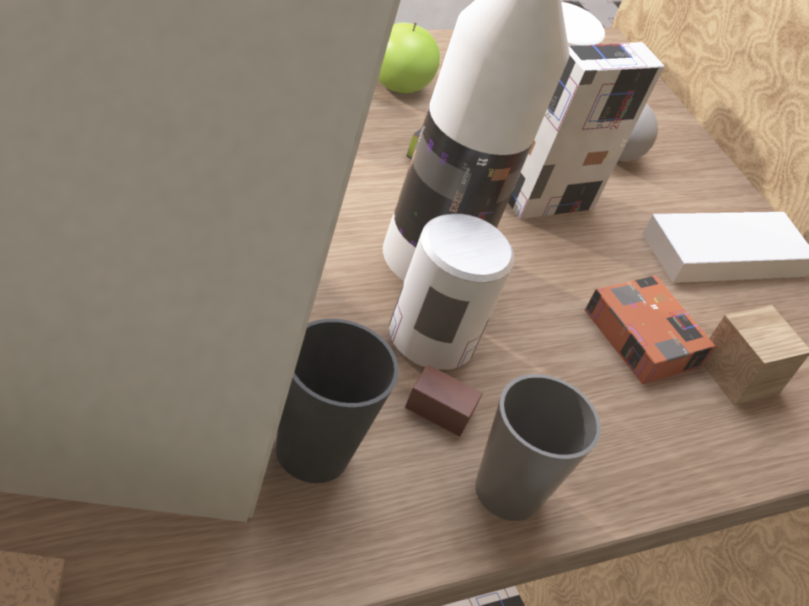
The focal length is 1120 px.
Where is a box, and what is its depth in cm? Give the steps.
Location: (585, 128)
Edge pixels: (554, 214), (621, 44)
Span in the image = √((621 − 554)² + (214 − 44)²) = 183 px
Real span ≈ 17.5 cm
Distance = focal length × real span / span in the image = 1120 × 17.5 / 183 = 107.1 cm
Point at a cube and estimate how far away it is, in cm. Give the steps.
Location: (754, 354)
Edge pixels: (717, 383), (787, 324)
Span in the image = √((787 − 717)² + (383 − 324)²) = 92 px
Real span ≈ 7.8 cm
Distance = focal length × real span / span in the image = 1120 × 7.8 / 92 = 95.0 cm
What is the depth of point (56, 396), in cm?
66.0
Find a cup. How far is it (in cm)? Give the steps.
Location: (546, 427)
Edge pixels: (515, 520), (562, 380)
Span in the image = √((562 − 515)² + (520 − 380)²) = 148 px
Real span ≈ 10.8 cm
Distance = focal length × real span / span in the image = 1120 × 10.8 / 148 = 81.7 cm
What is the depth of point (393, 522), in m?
0.79
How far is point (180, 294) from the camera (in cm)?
60.2
